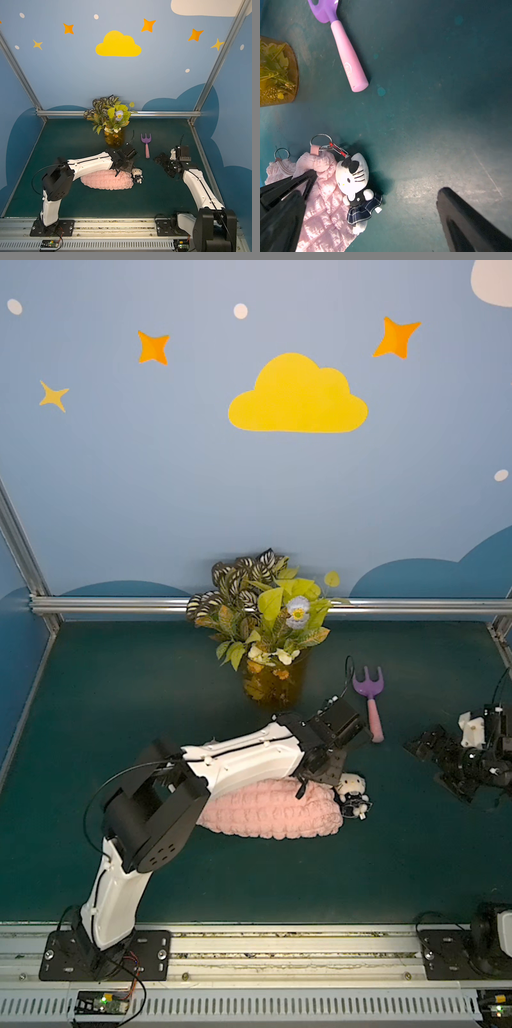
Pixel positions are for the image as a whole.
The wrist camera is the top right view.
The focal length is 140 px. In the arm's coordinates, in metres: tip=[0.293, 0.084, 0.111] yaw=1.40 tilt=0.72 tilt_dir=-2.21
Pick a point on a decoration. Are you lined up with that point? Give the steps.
Decoration: pixel (353, 174)
Going straight down, the gripper lands at: (419, 150)
Gap right in the image ≈ -0.083 m
Gap up in the image ≈ -0.044 m
Image right, in the arm's axes = (cos(yaw), sin(yaw)) = (cos(1.40), sin(1.40)) = (0.170, 0.985)
Image up, in the arm's axes = (-sin(yaw), cos(yaw)) = (-0.985, 0.170)
Move = gap right · image right + gap up · image up = -0.083 · (0.170, 0.985) + (-0.044) · (-0.985, 0.170) = (0.029, -0.089) m
New position = tip + move = (0.293, 0.084) + (0.029, -0.089) = (0.322, -0.005) m
Distance to move = √(0.029² + (-0.089)²) = 0.094 m
Lined up (within 0.02 m)? 0.094 ≥ 0.02, so no
